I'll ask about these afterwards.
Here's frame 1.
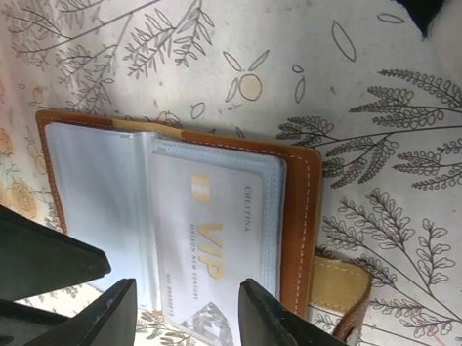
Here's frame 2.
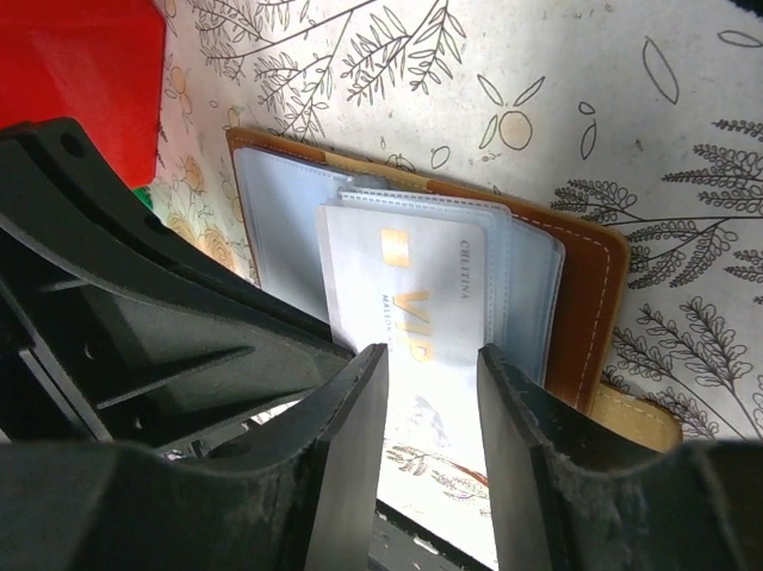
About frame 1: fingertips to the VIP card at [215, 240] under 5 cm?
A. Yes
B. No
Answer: A
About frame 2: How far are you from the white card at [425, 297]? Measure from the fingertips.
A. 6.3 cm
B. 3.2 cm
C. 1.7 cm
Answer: C
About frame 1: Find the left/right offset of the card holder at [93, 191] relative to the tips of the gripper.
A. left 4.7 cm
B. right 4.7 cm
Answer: A
